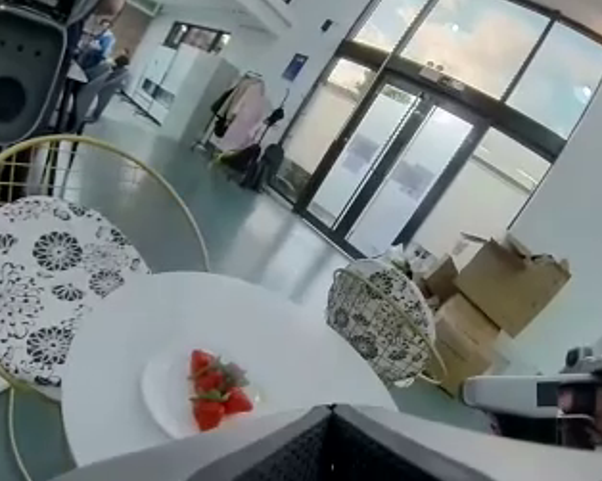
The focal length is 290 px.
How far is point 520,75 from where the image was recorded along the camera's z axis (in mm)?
2870

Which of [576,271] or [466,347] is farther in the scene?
[576,271]

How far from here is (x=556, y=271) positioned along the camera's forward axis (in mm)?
2052

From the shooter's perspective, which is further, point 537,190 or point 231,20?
point 231,20

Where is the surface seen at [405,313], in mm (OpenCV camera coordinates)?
(279, 194, 727)

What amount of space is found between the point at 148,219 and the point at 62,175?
78.1 cm

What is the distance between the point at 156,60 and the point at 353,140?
416.3cm

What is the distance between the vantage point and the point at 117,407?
0.757 feet

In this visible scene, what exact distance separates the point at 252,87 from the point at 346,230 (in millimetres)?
2637

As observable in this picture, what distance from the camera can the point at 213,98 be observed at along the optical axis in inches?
184.41

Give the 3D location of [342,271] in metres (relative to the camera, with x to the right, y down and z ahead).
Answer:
(0.133, 0.099, 0.929)

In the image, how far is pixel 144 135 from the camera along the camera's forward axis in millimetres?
4060

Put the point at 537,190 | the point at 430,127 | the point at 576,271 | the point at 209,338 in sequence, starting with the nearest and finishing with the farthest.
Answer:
the point at 209,338 < the point at 576,271 < the point at 537,190 < the point at 430,127

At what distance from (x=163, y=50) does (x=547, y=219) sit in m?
6.691

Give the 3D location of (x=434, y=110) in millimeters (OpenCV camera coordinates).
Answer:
(1765, -1803, 3551)

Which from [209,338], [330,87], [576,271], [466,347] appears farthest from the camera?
[330,87]

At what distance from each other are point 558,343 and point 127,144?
5.619 m

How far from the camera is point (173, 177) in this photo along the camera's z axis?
336.7cm

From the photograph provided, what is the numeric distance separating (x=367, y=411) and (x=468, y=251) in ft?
9.663

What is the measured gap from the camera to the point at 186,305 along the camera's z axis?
1.381 feet

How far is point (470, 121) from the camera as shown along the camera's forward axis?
3303 millimetres

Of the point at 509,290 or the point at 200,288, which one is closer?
the point at 200,288

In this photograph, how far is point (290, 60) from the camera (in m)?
4.410
